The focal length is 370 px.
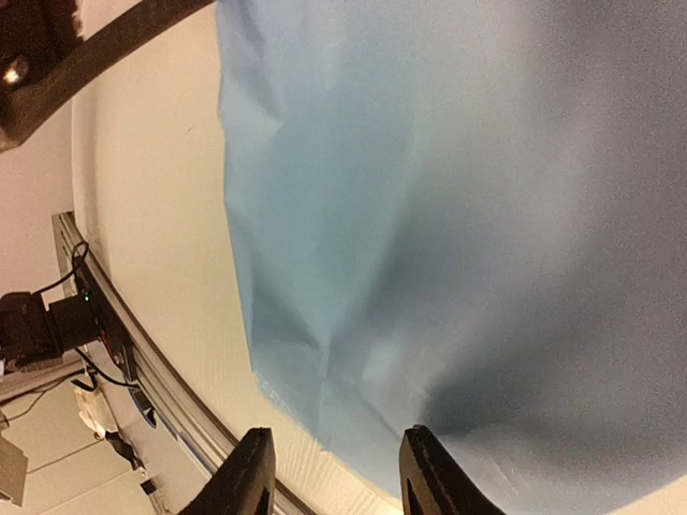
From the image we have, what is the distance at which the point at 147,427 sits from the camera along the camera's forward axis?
1.494ft

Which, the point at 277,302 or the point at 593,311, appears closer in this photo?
the point at 593,311

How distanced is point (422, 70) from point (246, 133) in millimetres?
89

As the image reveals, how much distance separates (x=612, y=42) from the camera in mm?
65

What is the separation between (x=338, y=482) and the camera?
0.187 metres

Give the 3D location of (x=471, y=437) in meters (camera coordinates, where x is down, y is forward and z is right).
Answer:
(0.068, 0.124, 0.052)

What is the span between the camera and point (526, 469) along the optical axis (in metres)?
0.111

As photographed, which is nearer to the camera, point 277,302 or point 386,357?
point 386,357

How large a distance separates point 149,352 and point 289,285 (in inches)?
9.45

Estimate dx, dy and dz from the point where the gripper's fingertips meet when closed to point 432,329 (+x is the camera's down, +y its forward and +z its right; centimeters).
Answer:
(-2.6, 3.1, 3.1)

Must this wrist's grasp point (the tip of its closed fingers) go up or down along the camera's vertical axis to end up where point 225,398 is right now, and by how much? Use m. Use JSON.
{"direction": "down", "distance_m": 0.051}

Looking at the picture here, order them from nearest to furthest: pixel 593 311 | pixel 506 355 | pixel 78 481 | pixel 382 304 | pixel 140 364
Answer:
1. pixel 593 311
2. pixel 506 355
3. pixel 382 304
4. pixel 140 364
5. pixel 78 481

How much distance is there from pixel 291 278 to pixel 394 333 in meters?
0.054

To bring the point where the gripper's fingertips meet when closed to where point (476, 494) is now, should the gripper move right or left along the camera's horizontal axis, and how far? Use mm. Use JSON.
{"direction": "right", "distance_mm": 26}

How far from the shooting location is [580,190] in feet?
0.273

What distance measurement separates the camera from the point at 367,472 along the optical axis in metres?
0.168

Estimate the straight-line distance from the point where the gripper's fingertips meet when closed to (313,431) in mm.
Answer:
104

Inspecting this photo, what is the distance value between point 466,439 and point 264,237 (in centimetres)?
12.3

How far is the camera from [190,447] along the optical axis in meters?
0.305

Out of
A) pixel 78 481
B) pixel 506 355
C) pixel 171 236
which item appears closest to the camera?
pixel 506 355

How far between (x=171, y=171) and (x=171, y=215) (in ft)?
0.100

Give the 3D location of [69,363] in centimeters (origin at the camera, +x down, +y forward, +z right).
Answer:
(20.3, 56.9, -51.5)

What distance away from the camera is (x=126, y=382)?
41.9cm

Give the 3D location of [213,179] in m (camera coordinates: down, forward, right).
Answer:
(-0.042, 0.189, -0.066)

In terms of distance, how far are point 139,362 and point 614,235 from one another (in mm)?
408

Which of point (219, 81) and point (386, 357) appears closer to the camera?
point (386, 357)

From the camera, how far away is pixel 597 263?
0.277 ft
